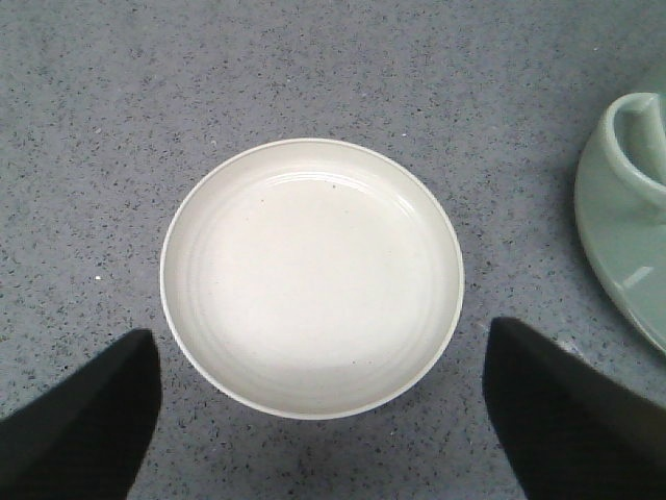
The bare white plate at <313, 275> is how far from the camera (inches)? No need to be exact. Maybe 14 in.
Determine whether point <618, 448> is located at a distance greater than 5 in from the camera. no
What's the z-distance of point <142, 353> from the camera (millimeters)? It's 109 mm away.
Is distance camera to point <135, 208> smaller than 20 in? yes
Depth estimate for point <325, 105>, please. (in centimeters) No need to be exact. 43 cm, roughly.
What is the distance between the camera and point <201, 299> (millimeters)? Roughly 331 mm.
